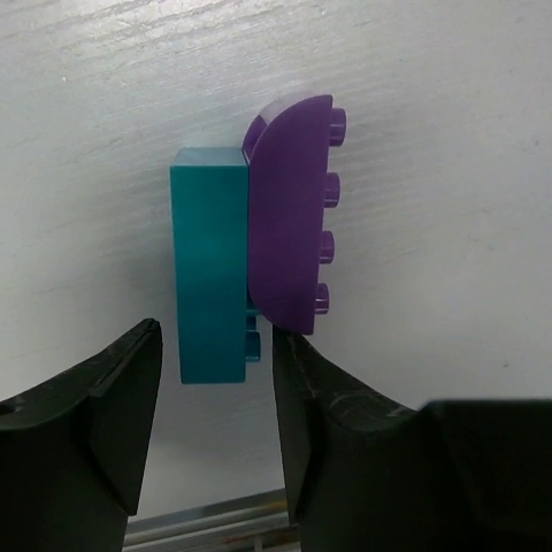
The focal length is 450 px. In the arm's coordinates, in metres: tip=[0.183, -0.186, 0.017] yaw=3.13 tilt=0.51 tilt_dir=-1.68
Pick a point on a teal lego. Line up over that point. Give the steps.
Teal lego: pixel (215, 315)
Where the gripper would land: (215, 331)
Gap right in the picture: about 0.000 m
Gap up in the picture: about 0.016 m
Picture right, in the arm's axes = (cos(yaw), sin(yaw)) = (cos(3.13), sin(3.13)) = (-1.000, 0.012)
Picture up, in the arm's axes = (-sin(yaw), cos(yaw)) = (-0.012, -1.000)
Move = gap right * picture right + gap up * picture up = 0.000 * (-1.000, 0.012) + 0.016 * (-0.012, -1.000) = (0.000, -0.016) m
Goal = tip + move = (0.183, -0.186) + (0.000, -0.016) = (0.183, -0.202) m
Length of the move = sqrt(0.000^2 + (-0.016)^2) = 0.016 m
Lined up already (within 0.02 m)? 0.016 < 0.02, so yes
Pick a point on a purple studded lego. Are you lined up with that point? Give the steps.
Purple studded lego: pixel (288, 140)
Where the gripper would land: (215, 331)
Gap right in the picture: about 0.017 m
Gap up in the picture: about 0.062 m
Picture right, in the arm's axes = (cos(yaw), sin(yaw)) = (cos(3.13), sin(3.13)) = (-1.000, 0.012)
Picture up, in the arm's axes = (-sin(yaw), cos(yaw)) = (-0.012, -1.000)
Move = gap right * picture right + gap up * picture up = 0.017 * (-1.000, 0.012) + 0.062 * (-0.012, -1.000) = (-0.018, -0.062) m
Goal = tip + move = (0.183, -0.186) + (-0.018, -0.062) = (0.165, -0.248) m
Length of the move = sqrt((-0.018)^2 + (-0.062)^2) = 0.065 m
Lined up (within 0.02 m)? 0.065 >= 0.02, so no
